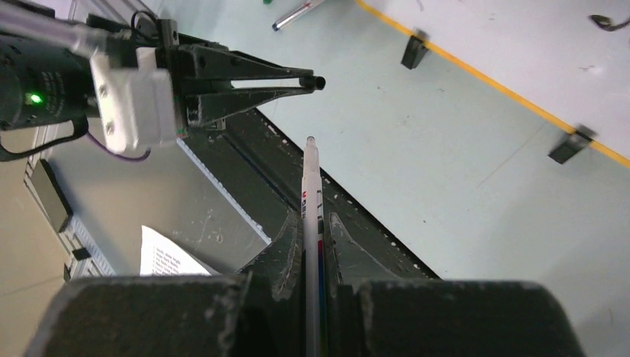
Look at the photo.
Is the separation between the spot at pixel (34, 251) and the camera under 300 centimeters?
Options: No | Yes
Yes
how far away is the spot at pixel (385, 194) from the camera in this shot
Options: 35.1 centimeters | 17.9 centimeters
35.1 centimeters
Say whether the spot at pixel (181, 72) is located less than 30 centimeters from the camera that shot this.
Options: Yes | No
Yes
